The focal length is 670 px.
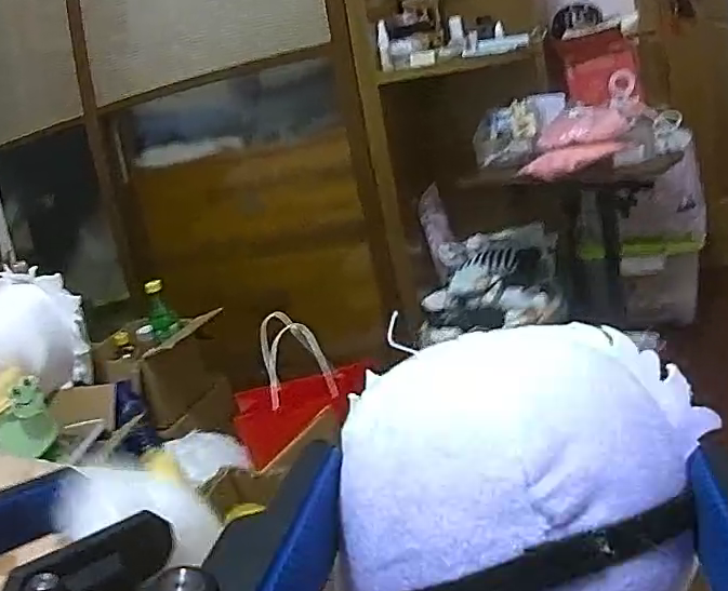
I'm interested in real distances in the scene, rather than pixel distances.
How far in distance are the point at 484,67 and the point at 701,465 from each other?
1.279 metres

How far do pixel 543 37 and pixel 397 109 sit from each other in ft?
1.297

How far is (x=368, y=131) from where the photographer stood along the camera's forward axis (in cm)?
128.5

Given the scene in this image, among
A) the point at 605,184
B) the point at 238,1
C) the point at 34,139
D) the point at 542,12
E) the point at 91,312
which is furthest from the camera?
the point at 91,312

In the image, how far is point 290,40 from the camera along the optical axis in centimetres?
128.6

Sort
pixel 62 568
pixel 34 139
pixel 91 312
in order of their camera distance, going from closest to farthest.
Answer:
pixel 62 568 → pixel 34 139 → pixel 91 312

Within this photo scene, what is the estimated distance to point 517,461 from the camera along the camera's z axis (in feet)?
0.301

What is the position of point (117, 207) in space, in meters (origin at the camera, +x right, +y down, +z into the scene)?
(-0.620, -0.208, 1.571)

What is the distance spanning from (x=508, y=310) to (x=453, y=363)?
1200mm

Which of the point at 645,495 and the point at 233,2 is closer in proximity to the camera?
the point at 645,495

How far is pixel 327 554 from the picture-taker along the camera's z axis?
10.1 cm

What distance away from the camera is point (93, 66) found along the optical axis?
1.460 metres

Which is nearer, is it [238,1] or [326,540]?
[326,540]

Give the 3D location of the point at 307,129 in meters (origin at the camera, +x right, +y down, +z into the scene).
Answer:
(-0.131, -0.360, 1.433)

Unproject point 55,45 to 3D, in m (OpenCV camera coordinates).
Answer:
(-0.810, -0.605, 1.482)

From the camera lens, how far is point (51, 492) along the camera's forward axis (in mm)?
187

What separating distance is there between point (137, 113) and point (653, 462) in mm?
1656

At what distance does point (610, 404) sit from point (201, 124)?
5.096 ft

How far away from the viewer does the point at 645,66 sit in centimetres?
159.9

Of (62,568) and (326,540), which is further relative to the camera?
(62,568)

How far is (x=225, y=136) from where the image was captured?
152.1 cm

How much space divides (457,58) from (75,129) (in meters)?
1.010

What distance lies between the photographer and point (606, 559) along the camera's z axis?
0.085 meters
